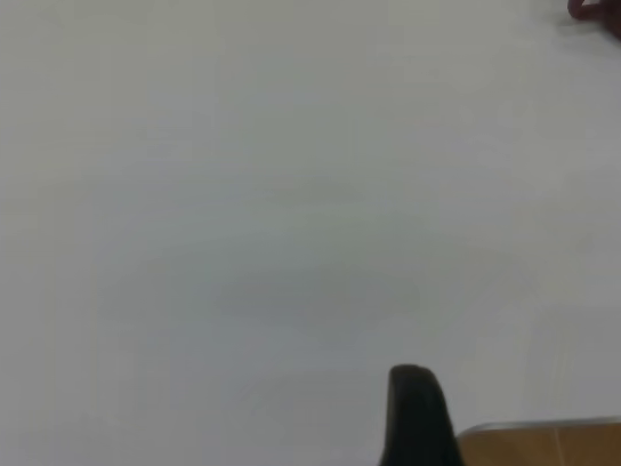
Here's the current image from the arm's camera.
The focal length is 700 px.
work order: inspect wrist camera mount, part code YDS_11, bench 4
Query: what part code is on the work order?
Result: YDS_11
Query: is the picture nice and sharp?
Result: no, it's rather soft and a bit grainy.
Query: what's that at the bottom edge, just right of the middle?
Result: it's a dark, rounded finger that looks like part of the gripper.
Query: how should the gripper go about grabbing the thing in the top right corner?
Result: move the camera to see it fully first
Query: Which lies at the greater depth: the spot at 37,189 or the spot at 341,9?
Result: the spot at 341,9
